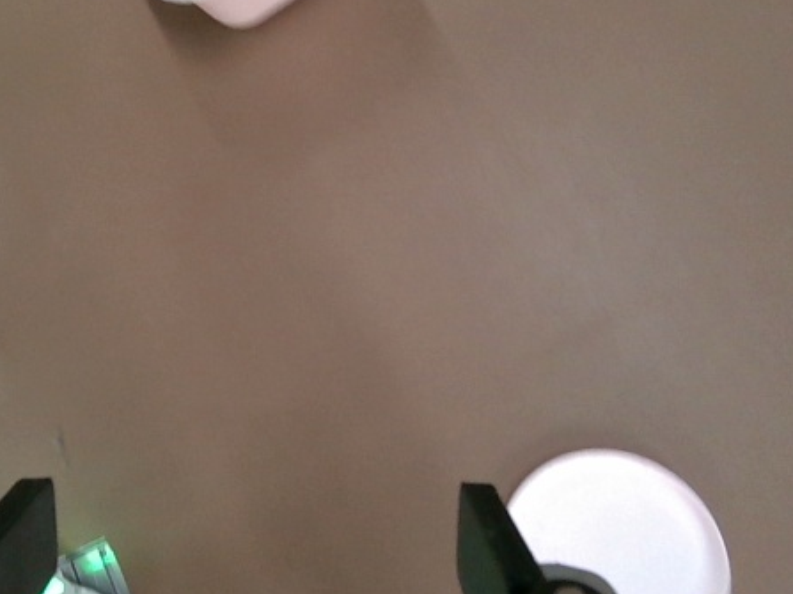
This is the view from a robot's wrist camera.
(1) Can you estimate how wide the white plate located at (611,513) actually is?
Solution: 0.109 m
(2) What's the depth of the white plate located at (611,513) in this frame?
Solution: 0.604 m
